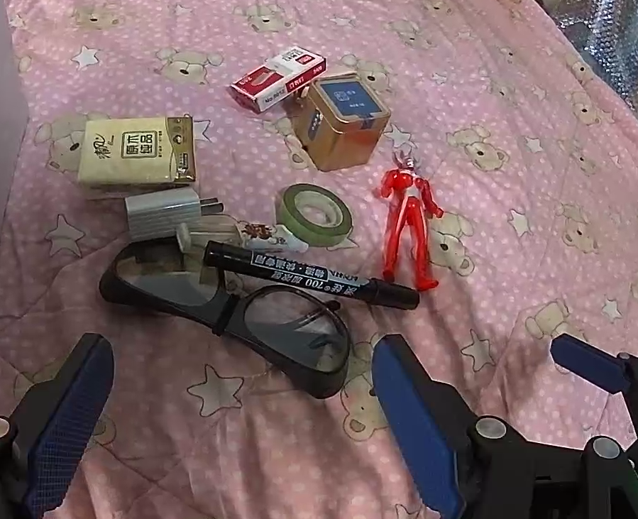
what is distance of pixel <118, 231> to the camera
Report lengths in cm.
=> 24.4 cm
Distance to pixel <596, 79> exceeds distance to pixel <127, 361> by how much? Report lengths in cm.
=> 31.6 cm
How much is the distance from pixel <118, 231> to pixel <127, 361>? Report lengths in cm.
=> 8.3 cm
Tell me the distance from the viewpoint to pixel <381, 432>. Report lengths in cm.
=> 22.5 cm
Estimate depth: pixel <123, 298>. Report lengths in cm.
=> 21.2 cm
